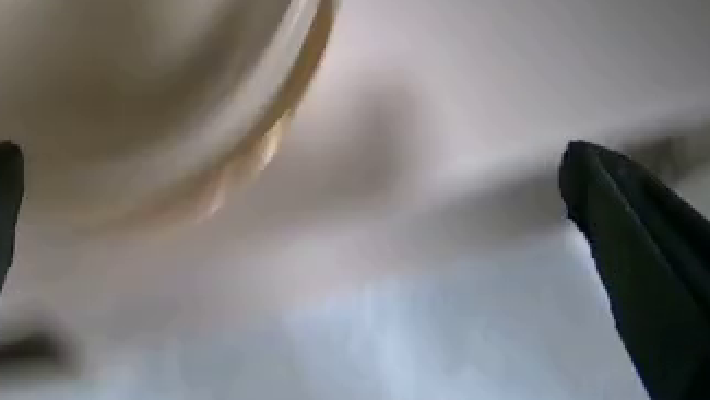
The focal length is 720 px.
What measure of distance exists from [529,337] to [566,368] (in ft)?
0.112

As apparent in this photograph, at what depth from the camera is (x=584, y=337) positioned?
0.591 m

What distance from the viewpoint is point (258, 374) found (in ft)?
2.027

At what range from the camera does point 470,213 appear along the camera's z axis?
1.527 ft

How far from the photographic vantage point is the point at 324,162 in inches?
8.85

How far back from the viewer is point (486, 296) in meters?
0.603

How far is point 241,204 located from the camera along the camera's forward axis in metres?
0.226

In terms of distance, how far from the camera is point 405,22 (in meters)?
0.226

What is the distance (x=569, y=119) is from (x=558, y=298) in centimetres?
40.5

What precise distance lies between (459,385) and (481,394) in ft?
0.057

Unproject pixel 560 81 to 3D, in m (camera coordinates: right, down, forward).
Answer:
(0.058, -0.034, 0.217)

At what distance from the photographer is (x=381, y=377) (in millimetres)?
606

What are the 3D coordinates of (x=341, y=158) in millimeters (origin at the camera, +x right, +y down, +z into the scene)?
(-5, -13, 224)

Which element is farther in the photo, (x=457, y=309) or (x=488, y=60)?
(x=457, y=309)

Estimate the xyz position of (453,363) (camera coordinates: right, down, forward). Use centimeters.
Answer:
(7.6, 13.1, 60.1)

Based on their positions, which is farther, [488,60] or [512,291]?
[512,291]

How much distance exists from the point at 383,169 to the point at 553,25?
6.4cm

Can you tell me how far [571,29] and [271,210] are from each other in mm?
103

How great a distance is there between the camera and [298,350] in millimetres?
616

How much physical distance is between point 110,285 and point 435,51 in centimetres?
12.8
